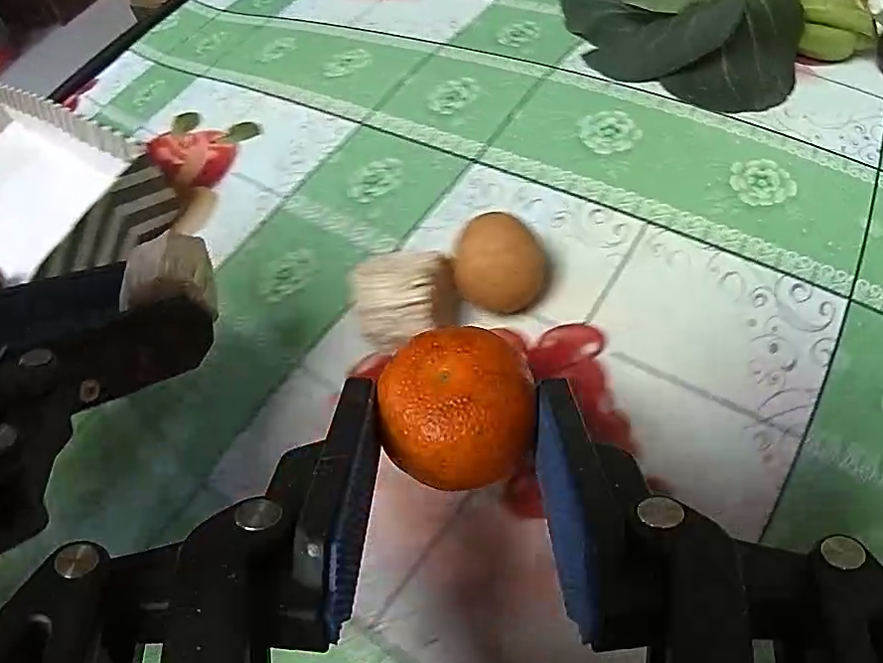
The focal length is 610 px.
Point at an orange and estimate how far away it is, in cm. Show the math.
Pixel: (459, 390)
Edges: (450, 327), (462, 489)
Apparent size = √((462 − 450)² + (489 − 327)²) = 162 px
Real size ≈ 3.1 cm
Distance from the camera = focal length × real size / apparent size = 610 × 3.1 / 162 = 11.7 cm
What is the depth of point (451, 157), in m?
0.224
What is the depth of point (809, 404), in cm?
13.4
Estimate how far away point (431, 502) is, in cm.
14.4
